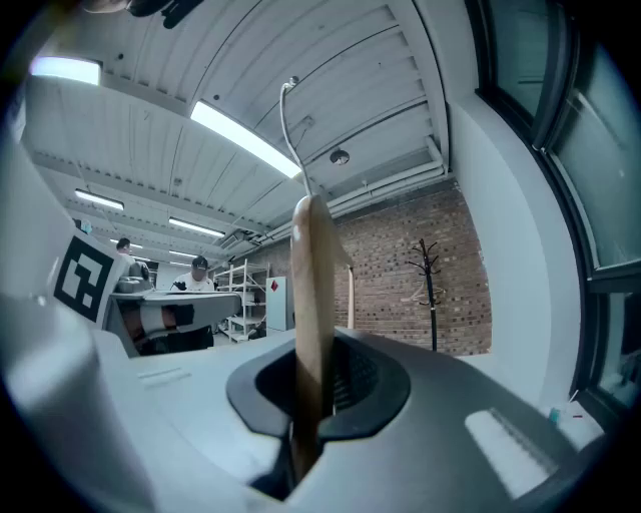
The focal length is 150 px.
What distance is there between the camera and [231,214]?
8.798ft

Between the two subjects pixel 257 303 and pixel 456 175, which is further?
pixel 257 303

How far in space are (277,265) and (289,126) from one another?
108.68 inches

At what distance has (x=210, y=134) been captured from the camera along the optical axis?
40.78 inches

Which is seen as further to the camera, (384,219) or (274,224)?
(274,224)

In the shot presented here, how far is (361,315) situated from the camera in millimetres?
2038

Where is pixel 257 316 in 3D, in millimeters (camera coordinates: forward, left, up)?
(3372, 1638, -1497)

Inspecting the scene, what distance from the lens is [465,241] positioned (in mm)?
1292

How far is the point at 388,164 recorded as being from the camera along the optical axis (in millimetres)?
1657

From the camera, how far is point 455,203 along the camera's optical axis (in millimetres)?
1363

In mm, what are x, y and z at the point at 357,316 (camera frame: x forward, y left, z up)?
(2072, -461, -884)

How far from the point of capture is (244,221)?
2.872 meters

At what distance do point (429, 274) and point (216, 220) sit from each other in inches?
136.89

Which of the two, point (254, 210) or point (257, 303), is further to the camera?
point (257, 303)

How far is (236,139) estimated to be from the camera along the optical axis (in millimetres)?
1014

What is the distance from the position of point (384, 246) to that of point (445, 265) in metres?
0.770

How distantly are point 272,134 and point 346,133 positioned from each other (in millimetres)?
721

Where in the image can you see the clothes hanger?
(309, 291)
